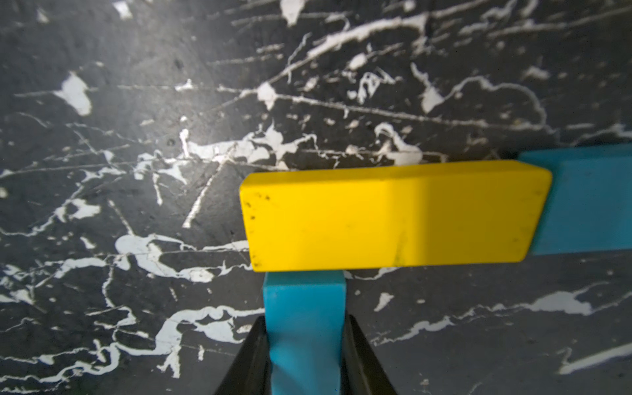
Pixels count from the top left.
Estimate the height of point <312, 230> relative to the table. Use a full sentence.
Measured up from the table, point <312, 230> is at 15 mm.
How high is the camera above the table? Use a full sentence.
The lens's height over the table is 77 mm.
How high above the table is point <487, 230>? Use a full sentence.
Point <487, 230> is 15 mm above the table.
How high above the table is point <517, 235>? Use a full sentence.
Relative to the table, the height of point <517, 235> is 15 mm.
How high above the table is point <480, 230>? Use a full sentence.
Measured up from the table, point <480, 230> is at 15 mm.
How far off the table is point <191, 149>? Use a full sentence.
Point <191, 149> is 0 mm above the table.
